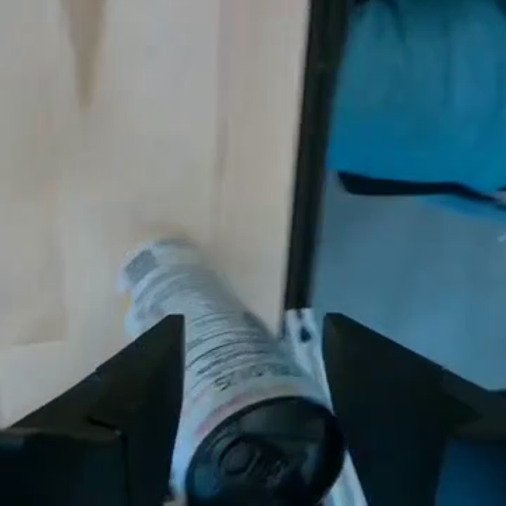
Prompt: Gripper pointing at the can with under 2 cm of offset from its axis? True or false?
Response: false

